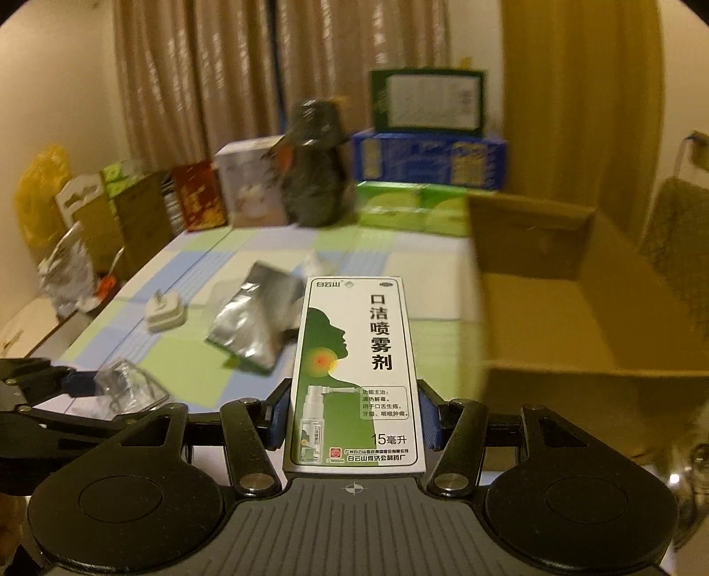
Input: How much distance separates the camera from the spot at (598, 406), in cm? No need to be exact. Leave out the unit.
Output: 17
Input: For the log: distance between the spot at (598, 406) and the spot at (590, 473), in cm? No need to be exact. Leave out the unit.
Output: 16
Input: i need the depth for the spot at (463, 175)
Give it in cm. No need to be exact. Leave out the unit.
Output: 51
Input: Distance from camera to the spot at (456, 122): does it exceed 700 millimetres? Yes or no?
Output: no
